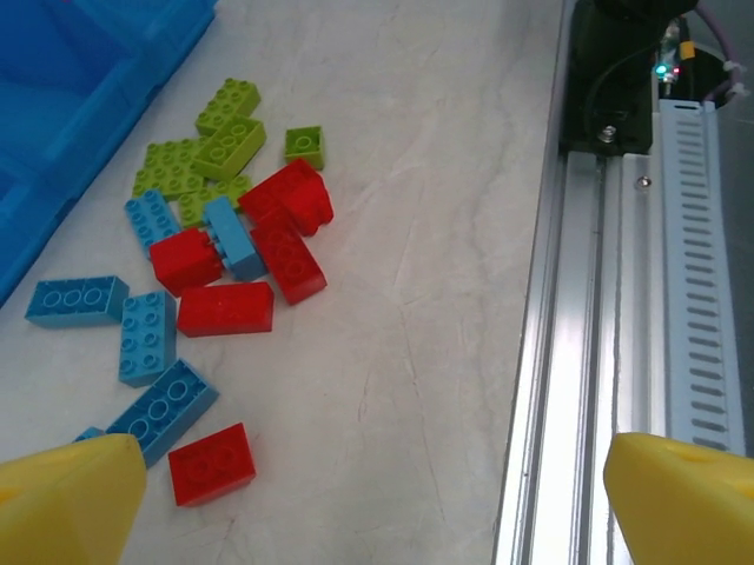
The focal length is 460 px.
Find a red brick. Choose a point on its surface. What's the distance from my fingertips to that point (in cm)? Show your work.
Where the fingertips would meet: pixel (374, 458), depth ≈ 9.3 cm
Red brick: pixel (212, 463), depth ≈ 27.1 cm
Ahead = object depth - fingertip depth = 27.1 - 9.3 = 17.8 cm
Right of the fingertips ≈ -9.4 cm
Down from the fingertips ≈ 7.1 cm
Straight-line distance = √(ahead² + right² + down²) = √(17.8² + (-9.4)² + 7.1²) = 21.3 cm
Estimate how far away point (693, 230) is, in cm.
33.8
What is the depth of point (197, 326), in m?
0.321
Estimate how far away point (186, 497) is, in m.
0.263
